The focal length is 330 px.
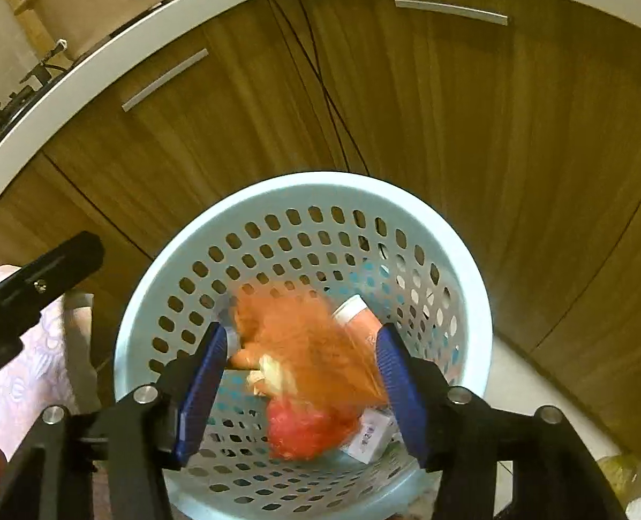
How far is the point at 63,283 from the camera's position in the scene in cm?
10.5

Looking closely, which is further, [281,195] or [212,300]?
[212,300]

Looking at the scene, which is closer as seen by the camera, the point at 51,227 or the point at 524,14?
the point at 524,14

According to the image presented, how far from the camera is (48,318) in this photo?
0.210m

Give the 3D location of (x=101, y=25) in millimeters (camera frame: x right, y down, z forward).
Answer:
(-366, -399, 357)

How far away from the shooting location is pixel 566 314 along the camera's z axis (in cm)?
42.0

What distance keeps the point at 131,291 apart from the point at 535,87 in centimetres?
67.4

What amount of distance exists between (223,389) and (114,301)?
0.346 meters

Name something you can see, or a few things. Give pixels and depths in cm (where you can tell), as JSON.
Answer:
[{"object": "orange wrapper", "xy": [306, 338]}, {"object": "basket", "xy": [306, 183], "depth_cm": 26.2}]

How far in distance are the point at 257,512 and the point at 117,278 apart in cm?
48.9

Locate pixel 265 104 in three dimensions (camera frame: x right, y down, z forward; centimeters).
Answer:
(-8.8, -25.3, 48.9)

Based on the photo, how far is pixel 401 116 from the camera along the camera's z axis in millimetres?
462

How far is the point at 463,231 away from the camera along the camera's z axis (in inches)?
21.60

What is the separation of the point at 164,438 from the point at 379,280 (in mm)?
275

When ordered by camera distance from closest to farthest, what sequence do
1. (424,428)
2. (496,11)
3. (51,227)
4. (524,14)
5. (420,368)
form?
(424,428) < (420,368) < (524,14) < (496,11) < (51,227)

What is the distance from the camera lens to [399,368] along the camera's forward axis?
0.096 m

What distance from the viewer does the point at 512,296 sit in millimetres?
539

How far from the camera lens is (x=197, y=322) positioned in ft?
0.995
